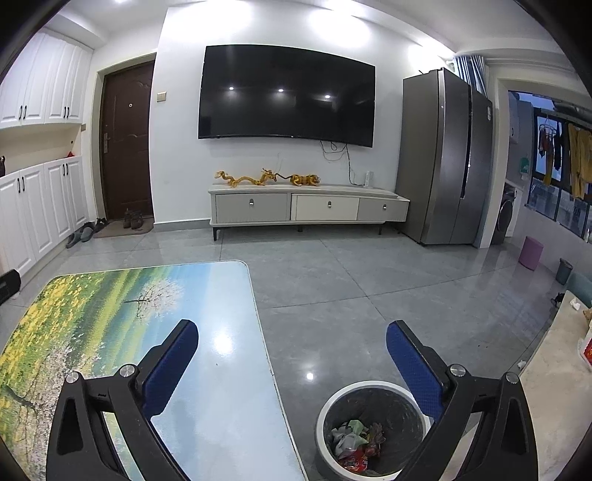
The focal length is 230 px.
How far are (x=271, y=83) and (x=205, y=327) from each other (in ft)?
6.330

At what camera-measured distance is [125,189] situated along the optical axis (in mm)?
2104

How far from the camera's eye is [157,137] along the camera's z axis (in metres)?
1.521

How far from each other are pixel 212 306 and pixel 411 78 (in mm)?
2624

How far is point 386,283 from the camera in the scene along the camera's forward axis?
1.340 metres

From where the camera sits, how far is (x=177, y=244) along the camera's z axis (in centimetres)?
167.2

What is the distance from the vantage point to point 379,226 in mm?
2153

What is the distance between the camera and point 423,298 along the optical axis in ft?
3.947

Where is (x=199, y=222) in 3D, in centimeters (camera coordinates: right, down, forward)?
(-85.4, -32.4, 194.9)

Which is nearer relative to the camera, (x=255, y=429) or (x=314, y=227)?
(x=255, y=429)

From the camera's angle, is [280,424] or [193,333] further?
[280,424]

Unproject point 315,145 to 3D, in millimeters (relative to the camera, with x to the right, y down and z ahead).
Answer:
(205, -1007, 1871)

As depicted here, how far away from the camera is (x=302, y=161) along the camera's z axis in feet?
6.265

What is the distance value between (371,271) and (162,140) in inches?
78.21

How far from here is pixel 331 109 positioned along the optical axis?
1680mm

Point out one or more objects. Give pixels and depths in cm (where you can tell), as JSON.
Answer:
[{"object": "purple stool", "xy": [530, 254]}, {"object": "pale counter", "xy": [555, 381]}, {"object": "round white-rimmed trash bin", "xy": [325, 410], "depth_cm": 38.2}, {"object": "fridge", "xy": [447, 162], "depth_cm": 156.2}, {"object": "TV cabinet", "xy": [306, 208], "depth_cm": 183.9}, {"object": "grey tiled floor", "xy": [370, 280], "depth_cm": 136.4}]

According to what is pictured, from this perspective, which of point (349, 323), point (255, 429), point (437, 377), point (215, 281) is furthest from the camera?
point (349, 323)

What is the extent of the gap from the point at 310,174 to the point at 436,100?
1435 mm
